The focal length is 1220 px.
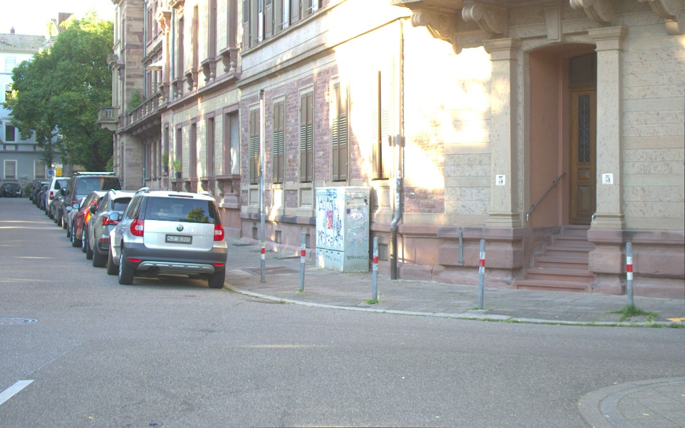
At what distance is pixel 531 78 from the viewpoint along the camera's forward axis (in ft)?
64.8

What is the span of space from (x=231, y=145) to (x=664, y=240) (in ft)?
72.8

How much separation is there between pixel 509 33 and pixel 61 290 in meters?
8.25

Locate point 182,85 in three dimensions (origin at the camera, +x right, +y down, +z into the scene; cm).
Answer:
(-630, -495, 4890)

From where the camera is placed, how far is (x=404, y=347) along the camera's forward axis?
10.6m

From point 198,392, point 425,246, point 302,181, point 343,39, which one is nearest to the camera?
point 198,392

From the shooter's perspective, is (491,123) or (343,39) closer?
(491,123)

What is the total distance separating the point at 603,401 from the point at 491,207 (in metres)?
11.8

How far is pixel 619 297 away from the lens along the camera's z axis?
16740 millimetres

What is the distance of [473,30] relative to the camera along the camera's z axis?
20.4 metres

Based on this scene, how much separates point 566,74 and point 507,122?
1514mm

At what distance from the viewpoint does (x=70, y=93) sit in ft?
262

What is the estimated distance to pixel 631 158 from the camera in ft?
60.3

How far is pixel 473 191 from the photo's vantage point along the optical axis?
2044 centimetres

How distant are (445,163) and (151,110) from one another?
42338 mm

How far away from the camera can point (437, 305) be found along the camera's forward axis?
16.0 metres

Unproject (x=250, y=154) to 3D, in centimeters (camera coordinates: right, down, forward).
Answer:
(-259, -158, 3531)

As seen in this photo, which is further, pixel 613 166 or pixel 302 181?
pixel 302 181

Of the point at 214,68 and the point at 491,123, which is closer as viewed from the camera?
the point at 491,123

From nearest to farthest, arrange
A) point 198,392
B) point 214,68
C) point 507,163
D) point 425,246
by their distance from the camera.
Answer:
point 198,392 → point 507,163 → point 425,246 → point 214,68

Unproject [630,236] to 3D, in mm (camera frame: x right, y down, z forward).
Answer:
(4353, 395, 18343)

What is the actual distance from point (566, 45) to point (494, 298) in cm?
565

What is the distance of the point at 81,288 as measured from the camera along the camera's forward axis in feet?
54.1
